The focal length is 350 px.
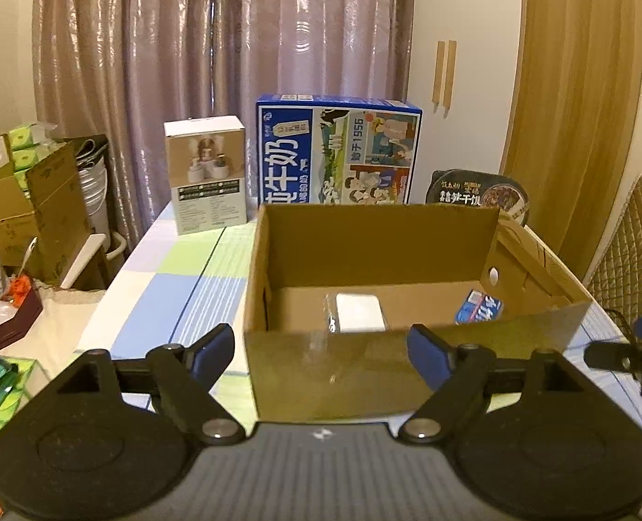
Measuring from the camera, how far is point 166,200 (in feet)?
4.94

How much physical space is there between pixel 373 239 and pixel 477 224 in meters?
0.15

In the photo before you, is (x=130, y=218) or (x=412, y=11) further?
(x=130, y=218)

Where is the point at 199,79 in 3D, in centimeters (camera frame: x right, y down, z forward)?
(-50.6, -74.2, 122.7)

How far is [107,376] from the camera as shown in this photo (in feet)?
0.24

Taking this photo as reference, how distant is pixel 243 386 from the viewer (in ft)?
1.11

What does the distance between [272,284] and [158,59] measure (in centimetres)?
129.7

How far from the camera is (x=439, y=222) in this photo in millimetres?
439

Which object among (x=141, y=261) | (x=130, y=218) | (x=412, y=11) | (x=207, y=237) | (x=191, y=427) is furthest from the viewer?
(x=130, y=218)

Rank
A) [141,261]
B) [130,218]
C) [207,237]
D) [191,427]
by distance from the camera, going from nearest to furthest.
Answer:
1. [191,427]
2. [141,261]
3. [207,237]
4. [130,218]

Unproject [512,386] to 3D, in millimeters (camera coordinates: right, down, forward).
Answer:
(56, 38, 86)

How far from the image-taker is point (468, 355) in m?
0.10

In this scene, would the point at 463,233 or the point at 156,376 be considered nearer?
the point at 156,376

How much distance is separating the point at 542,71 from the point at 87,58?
5.777 feet

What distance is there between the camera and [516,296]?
0.41m

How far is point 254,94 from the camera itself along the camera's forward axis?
131.6 cm

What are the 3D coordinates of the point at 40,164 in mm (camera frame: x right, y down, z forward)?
(-874, -288, 779)

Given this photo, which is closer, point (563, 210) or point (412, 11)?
point (563, 210)

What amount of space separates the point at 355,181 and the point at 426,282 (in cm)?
22.2

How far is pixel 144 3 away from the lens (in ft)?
3.34

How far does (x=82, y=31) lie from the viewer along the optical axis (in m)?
1.04

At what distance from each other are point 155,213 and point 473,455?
172.5cm

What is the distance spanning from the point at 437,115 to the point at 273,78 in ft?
2.37
